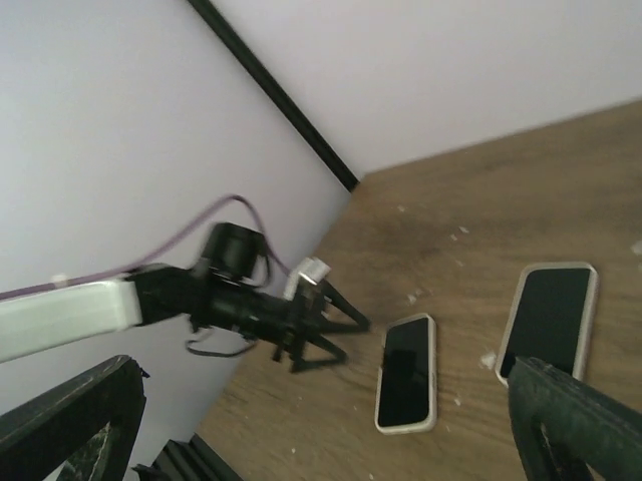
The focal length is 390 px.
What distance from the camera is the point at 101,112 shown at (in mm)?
716

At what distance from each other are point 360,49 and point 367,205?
0.32 m

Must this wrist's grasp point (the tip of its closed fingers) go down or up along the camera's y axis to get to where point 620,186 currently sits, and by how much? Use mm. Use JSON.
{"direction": "up", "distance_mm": 100}

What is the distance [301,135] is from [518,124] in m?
0.50

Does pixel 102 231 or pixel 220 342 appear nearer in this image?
pixel 102 231

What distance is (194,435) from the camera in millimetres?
717

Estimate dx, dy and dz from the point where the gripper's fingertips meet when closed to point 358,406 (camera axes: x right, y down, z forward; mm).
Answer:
(50, 182, 414)

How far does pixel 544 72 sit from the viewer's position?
60.1 centimetres

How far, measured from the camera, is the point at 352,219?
88.7cm

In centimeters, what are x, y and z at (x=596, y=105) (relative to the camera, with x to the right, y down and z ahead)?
(42.9, -20.9, 59.8)

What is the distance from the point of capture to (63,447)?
2.68 inches

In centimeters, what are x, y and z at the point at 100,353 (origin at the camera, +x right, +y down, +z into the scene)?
(-39.1, 20.2, 69.5)

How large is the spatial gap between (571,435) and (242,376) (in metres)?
0.73

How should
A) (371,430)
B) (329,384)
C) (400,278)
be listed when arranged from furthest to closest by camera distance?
1. (400,278)
2. (329,384)
3. (371,430)

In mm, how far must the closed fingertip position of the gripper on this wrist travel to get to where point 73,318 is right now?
375

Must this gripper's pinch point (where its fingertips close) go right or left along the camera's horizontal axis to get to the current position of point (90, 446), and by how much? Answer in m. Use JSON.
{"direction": "left", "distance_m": 0.049}

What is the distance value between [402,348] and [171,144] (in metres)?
0.60

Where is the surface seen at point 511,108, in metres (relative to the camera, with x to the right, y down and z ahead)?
(0.334, -0.229, 0.674)

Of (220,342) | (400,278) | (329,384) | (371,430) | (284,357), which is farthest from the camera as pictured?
(220,342)

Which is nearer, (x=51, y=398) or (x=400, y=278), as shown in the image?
(x=51, y=398)

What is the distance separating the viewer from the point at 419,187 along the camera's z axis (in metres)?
0.79

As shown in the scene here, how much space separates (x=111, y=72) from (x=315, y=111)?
436mm

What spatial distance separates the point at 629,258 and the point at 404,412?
293 mm

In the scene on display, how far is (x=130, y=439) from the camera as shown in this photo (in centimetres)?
9.0

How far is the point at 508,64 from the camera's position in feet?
2.04

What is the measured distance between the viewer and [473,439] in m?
0.39

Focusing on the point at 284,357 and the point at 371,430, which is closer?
the point at 371,430
